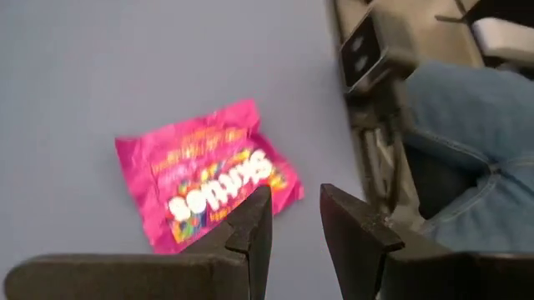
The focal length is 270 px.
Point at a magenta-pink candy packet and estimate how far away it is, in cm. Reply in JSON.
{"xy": [198, 162], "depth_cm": 15.5}
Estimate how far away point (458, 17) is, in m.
2.056
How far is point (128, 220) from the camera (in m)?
0.141
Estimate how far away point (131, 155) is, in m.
0.149
